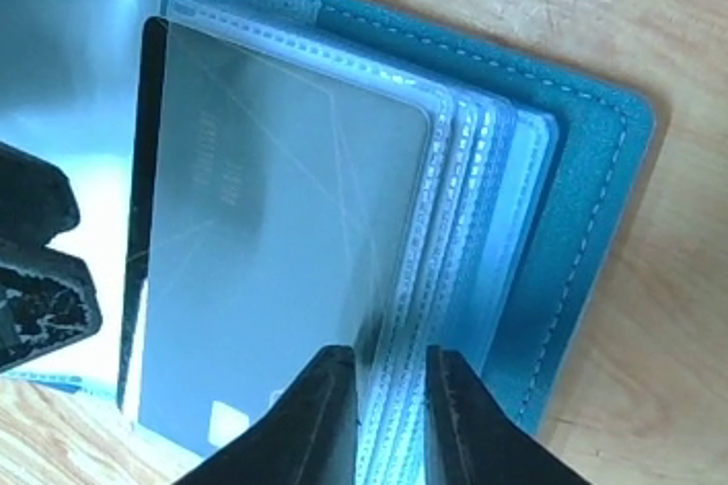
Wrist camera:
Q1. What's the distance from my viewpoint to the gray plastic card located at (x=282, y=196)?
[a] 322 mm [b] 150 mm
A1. [b] 150 mm

